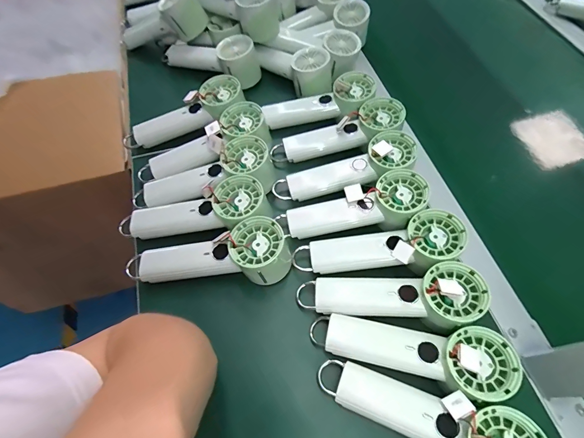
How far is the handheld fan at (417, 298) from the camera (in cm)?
36.5
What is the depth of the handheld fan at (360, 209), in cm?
42.0
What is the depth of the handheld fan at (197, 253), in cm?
39.7
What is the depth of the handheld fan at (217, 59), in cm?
59.3
